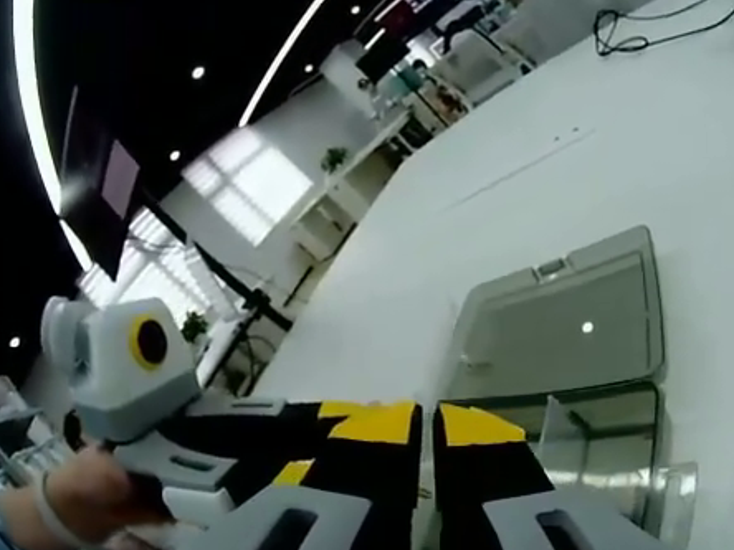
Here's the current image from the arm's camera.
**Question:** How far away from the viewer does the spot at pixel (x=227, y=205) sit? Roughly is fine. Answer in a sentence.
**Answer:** From the lens, the spot at pixel (x=227, y=205) is about 485 cm away.

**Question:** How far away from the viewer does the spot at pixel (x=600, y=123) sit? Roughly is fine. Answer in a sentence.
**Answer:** From the lens, the spot at pixel (x=600, y=123) is about 35 cm away.

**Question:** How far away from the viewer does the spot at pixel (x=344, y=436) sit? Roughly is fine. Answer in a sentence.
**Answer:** From the lens, the spot at pixel (x=344, y=436) is about 9 cm away.

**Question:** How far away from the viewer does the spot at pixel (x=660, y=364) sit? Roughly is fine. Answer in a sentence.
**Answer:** From the lens, the spot at pixel (x=660, y=364) is about 11 cm away.

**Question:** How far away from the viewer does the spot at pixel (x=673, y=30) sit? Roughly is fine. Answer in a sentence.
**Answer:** From the lens, the spot at pixel (x=673, y=30) is about 31 cm away.

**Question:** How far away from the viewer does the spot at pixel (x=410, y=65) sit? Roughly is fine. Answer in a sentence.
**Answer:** From the lens, the spot at pixel (x=410, y=65) is about 329 cm away.

